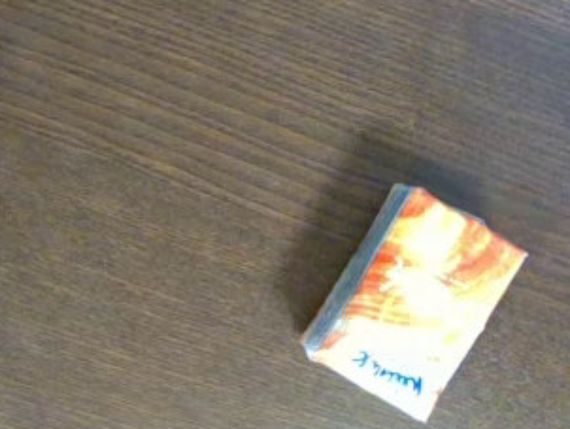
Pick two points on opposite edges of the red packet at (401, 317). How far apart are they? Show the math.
True span ≈ 7.2 cm
Opposite edges: (361, 385), (465, 213)
Apparent span = √((465 − 361)² + (385 − 213)²) = 201 px
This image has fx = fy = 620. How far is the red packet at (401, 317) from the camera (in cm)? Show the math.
Depth = focal length × true span ÷ apparent span = 620 × 7.2 ÷ 201 = 22.2 cm
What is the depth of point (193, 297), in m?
0.253
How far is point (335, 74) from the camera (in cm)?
24.3
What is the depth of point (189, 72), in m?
0.244
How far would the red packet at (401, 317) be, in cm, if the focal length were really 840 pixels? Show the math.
Depth = focal length × true span ÷ apparent span = 840 × 7.2 ÷ 201 = 30.1 cm
